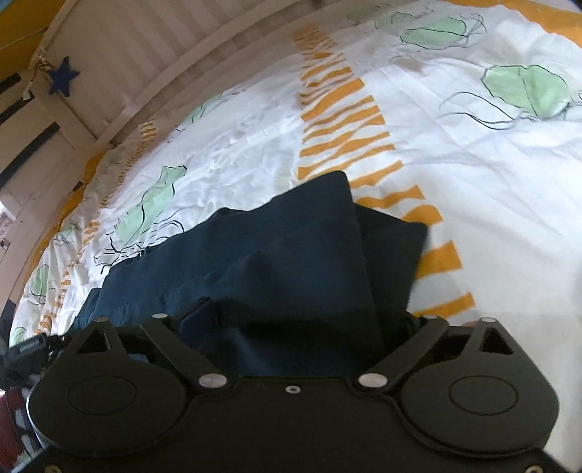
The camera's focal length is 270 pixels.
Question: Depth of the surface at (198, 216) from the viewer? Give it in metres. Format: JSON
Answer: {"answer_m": 0.309}

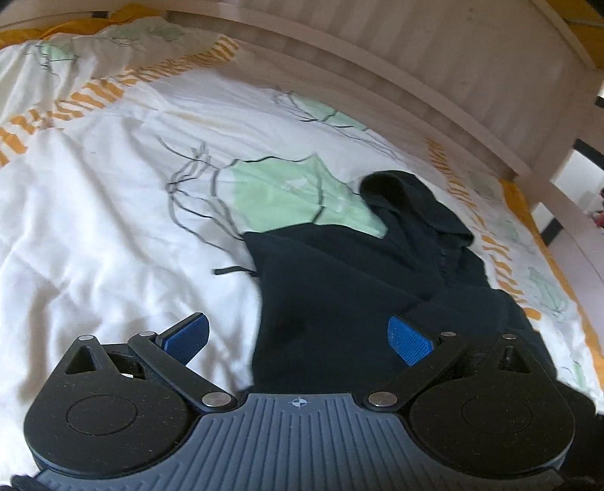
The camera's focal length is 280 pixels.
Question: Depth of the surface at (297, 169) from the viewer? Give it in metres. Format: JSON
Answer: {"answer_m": 0.390}

